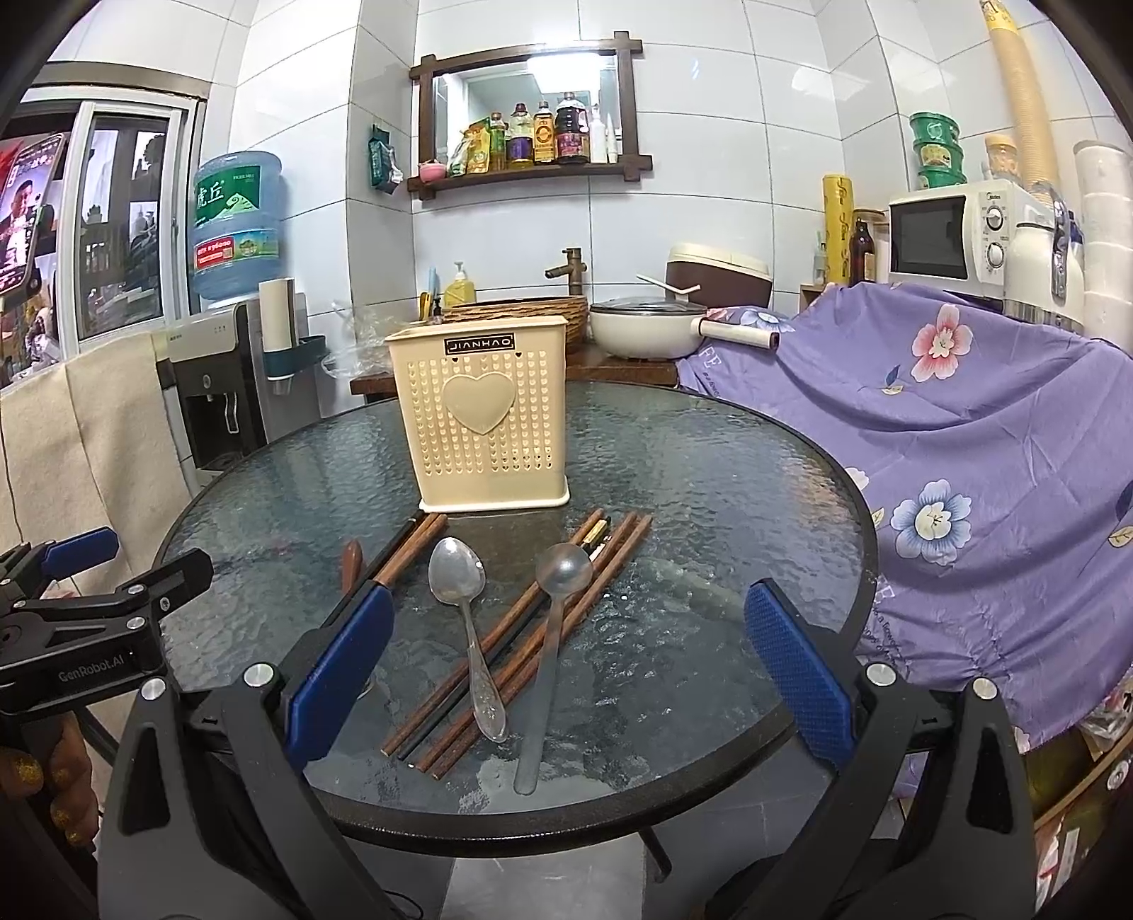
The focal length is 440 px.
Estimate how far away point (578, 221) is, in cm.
121.7
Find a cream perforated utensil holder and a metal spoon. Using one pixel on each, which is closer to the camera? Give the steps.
Cream perforated utensil holder: at (486, 418), depth ≈ 34.3 cm
Metal spoon: at (464, 609), depth ≈ 24.9 cm
Comparison: 24.9 < 34.3
Closer: metal spoon
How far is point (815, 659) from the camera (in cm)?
7.0
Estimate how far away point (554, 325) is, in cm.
31.5
